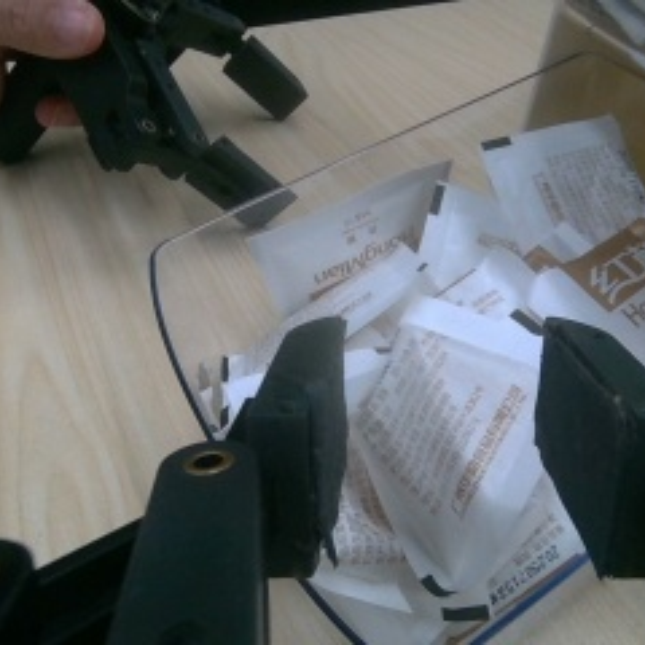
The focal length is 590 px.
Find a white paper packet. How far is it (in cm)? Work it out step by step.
Pixel: (313, 251)
Edge pixels: (263, 278), (427, 205)
Size in the image = √((427 − 263)² + (278 − 205)²) = 180 px
Actual size ≈ 5.7 cm
Distance from the camera = focal length × actual size / size in the image = 590 × 5.7 / 180 = 18.7 cm
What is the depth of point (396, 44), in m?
0.391
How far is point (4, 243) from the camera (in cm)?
23.4
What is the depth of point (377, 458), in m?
0.122
